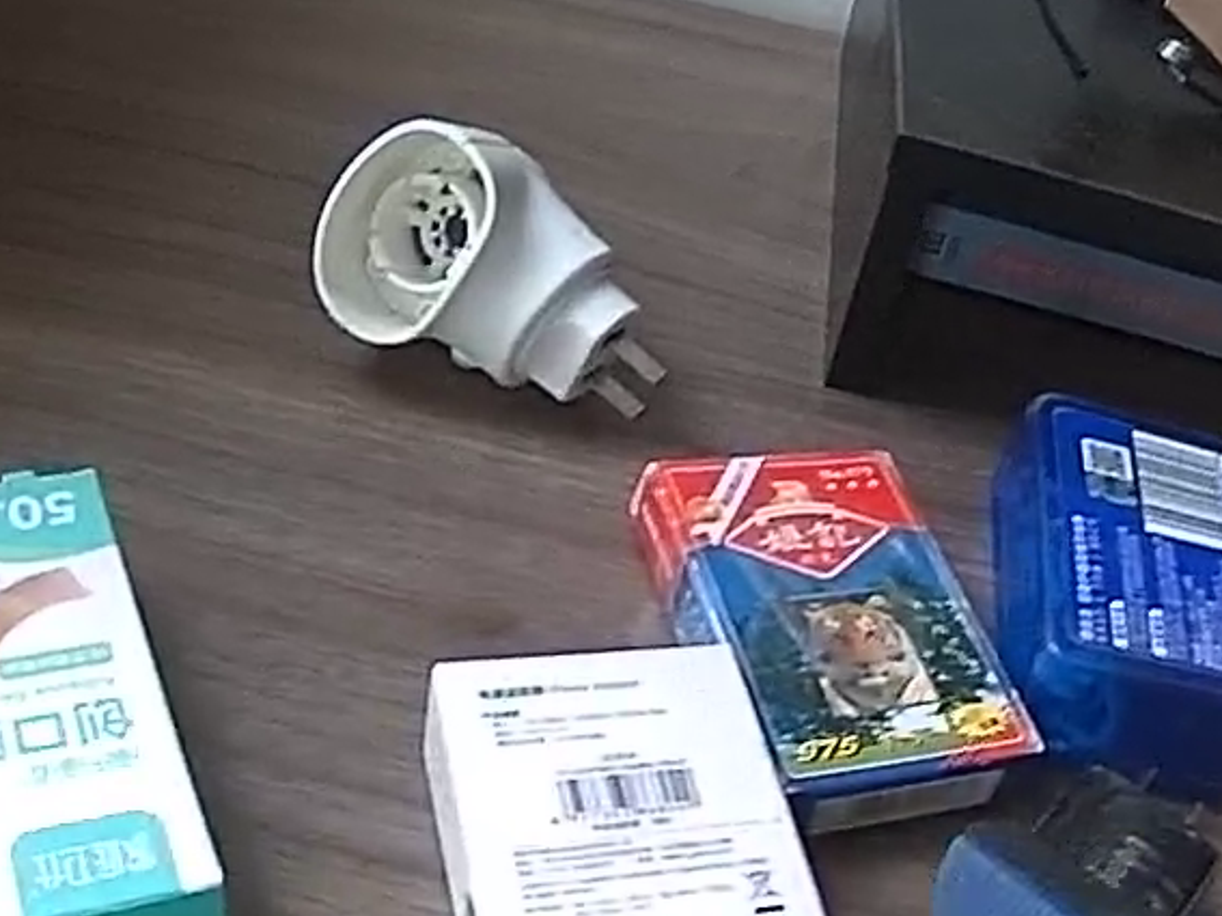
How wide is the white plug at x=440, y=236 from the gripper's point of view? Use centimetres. 4.9 cm
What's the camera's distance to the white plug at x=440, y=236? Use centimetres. 36.2 cm
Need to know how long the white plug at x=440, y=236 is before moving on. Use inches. 2.9 in
